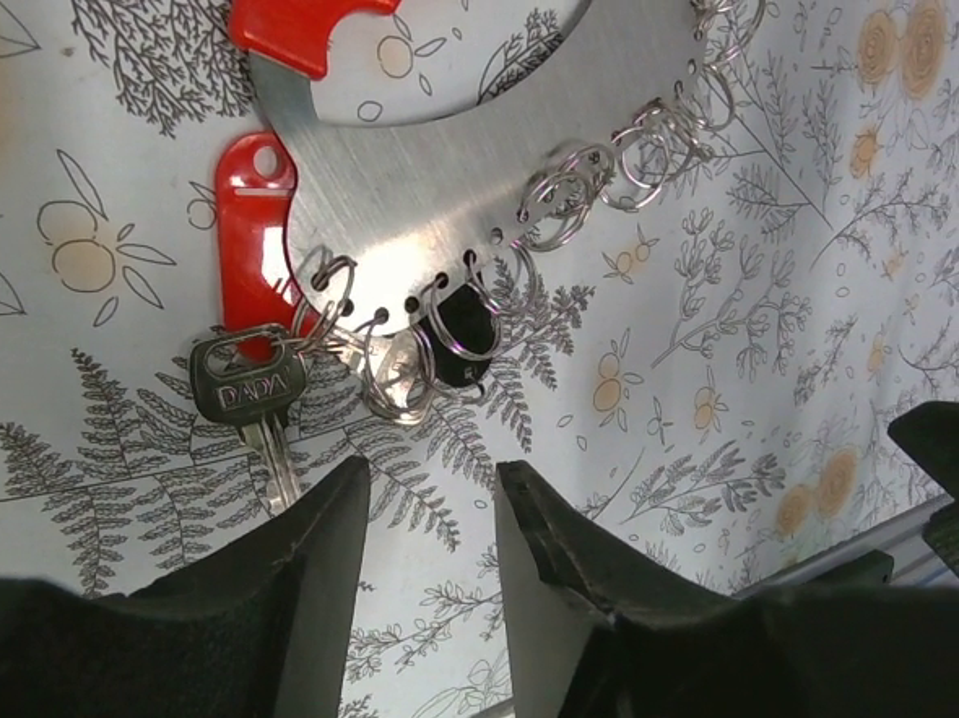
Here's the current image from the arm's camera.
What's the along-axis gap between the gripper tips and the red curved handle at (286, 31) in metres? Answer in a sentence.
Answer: Moving straight along its axis, the tool tip reaches the level of the red curved handle at (286, 31) after 0.054 m.
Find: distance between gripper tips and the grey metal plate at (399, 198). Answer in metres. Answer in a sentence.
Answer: The grey metal plate at (399, 198) is located 0.067 m from the end effector's fingertips.
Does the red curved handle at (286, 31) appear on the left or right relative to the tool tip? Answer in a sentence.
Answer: Measured against the claw, the red curved handle at (286, 31) lies left.
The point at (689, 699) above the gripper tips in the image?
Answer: No.
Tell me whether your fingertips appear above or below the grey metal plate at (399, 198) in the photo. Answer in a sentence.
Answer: In the photo, the fingertips are below the grey metal plate at (399, 198).
